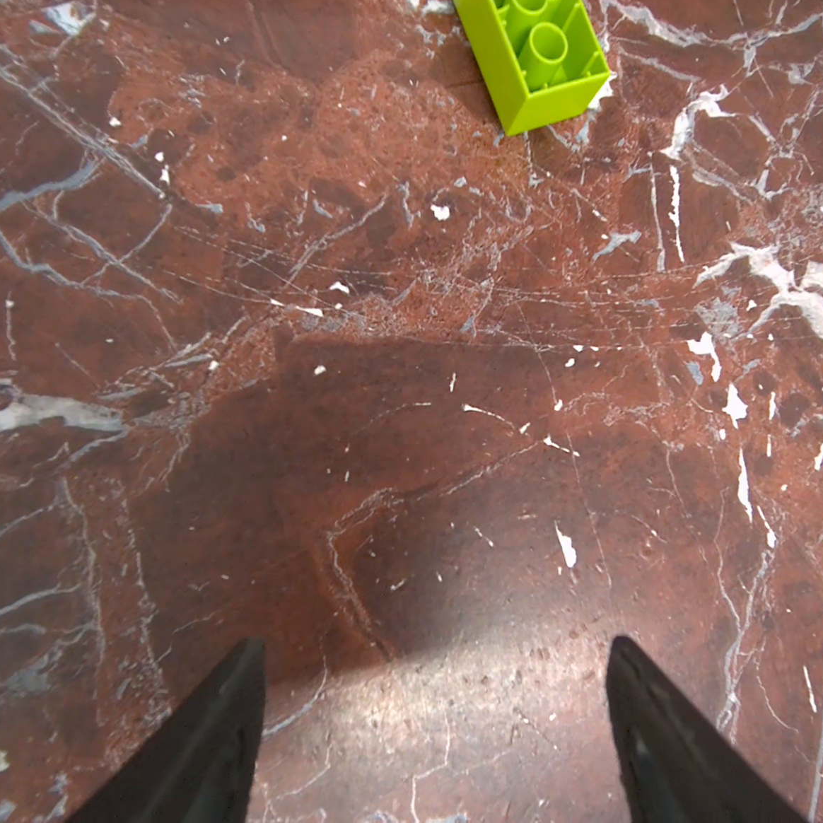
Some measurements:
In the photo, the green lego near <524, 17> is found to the right of the gripper.
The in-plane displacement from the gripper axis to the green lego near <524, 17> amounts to 0.03 meters to the right and 0.12 meters up.
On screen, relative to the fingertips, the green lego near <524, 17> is higher.
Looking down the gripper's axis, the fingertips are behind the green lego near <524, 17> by 0.12 meters.
